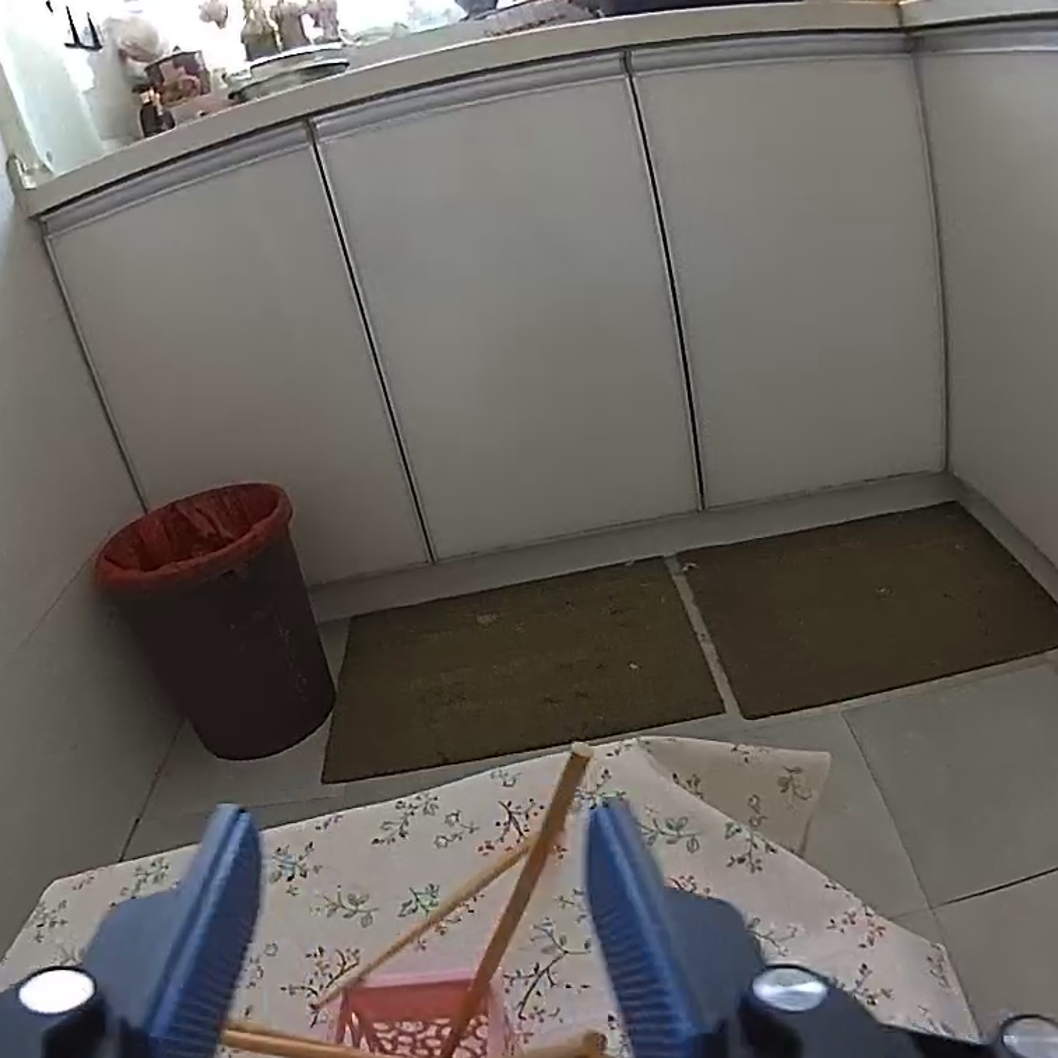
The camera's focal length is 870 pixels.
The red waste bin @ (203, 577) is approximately 0.221 metres in width.
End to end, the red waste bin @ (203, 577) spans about 0.363 metres.
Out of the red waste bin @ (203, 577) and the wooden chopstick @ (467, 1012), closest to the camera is the wooden chopstick.
